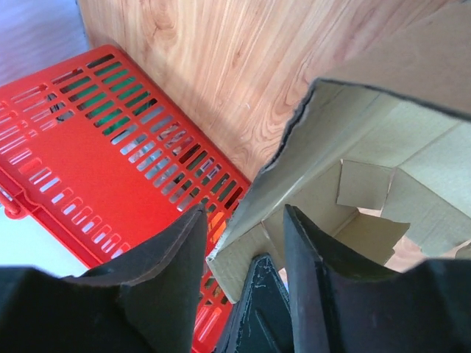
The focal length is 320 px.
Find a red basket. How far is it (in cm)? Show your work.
Position in the image: (90, 156)
Edges: (34, 217), (163, 93)
Span in the image = sqrt((163 - 34)**2 + (217 - 93)**2) = 179 px
True span ~ 23.0 cm
Depth = focal length * true span / span in the image = 320 * 23.0 / 179 = 41.1 cm
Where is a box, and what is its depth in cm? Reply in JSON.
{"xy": [420, 140], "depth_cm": 23.9}
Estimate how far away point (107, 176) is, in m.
0.390
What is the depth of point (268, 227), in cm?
21.8
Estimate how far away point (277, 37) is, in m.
0.266
